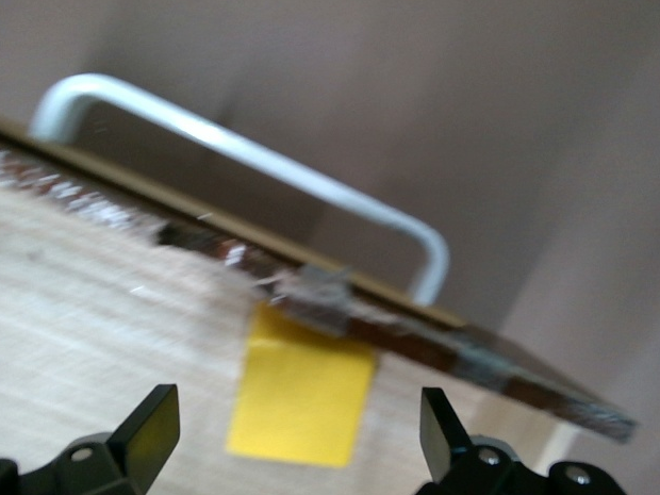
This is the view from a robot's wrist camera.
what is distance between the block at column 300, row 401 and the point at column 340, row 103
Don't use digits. Eight inches
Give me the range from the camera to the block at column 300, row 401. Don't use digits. Six inches
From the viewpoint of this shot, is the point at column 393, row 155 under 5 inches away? Nope
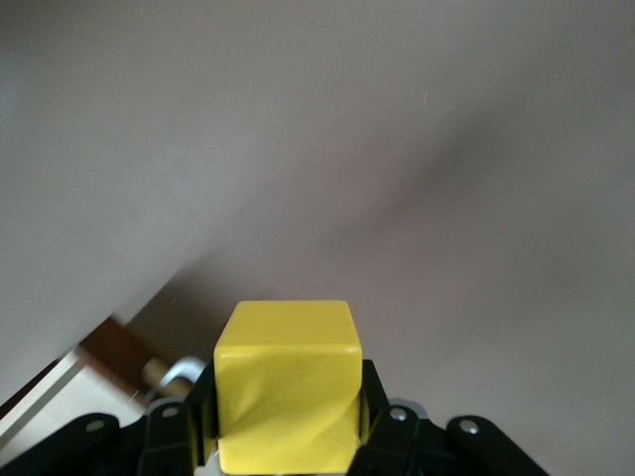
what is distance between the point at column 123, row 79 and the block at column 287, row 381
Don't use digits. Seventeen inches
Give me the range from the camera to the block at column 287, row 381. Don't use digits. Five inches
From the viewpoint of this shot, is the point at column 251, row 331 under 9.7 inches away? Yep
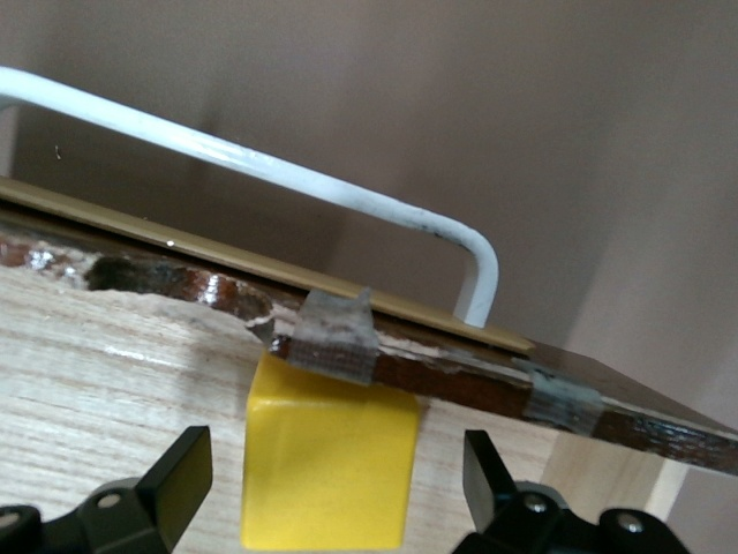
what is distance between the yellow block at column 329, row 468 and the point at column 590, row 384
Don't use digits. Three inches
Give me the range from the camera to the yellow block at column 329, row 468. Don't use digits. Five inches
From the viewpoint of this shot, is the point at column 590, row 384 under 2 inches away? Nope
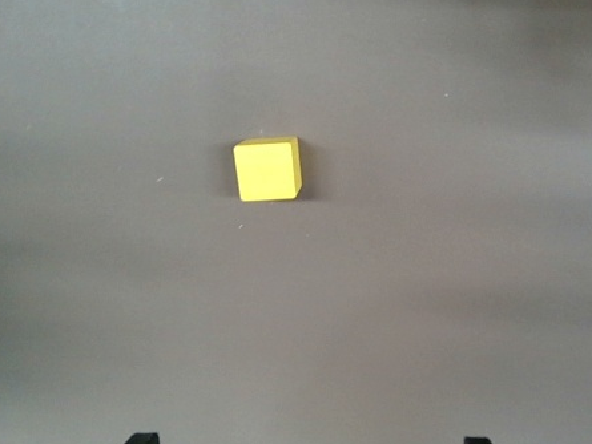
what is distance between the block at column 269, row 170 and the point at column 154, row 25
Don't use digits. Seven inches
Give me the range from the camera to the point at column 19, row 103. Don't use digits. Twenty inches
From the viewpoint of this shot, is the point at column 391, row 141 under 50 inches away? Yep
